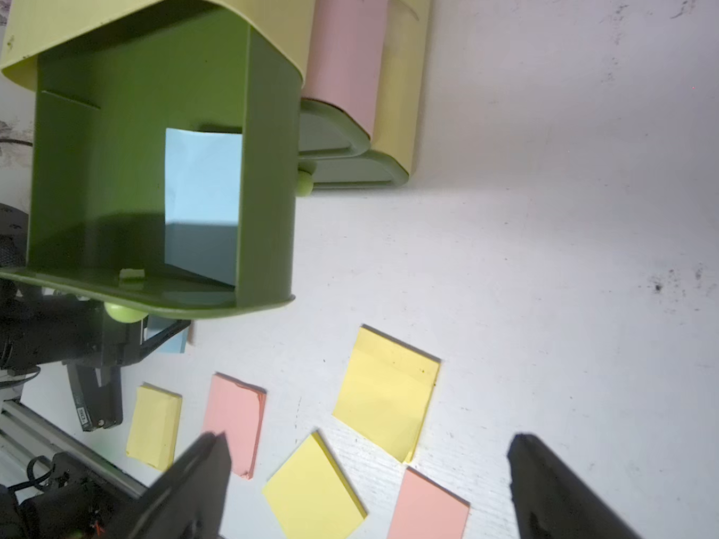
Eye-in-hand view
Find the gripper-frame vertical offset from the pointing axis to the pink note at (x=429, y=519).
0.203 m down
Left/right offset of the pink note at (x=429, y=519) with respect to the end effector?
0.052 m to the right
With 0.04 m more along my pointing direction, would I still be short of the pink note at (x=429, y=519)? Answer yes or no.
Yes
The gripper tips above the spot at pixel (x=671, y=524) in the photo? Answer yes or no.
Yes
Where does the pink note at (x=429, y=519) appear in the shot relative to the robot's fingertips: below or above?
Below
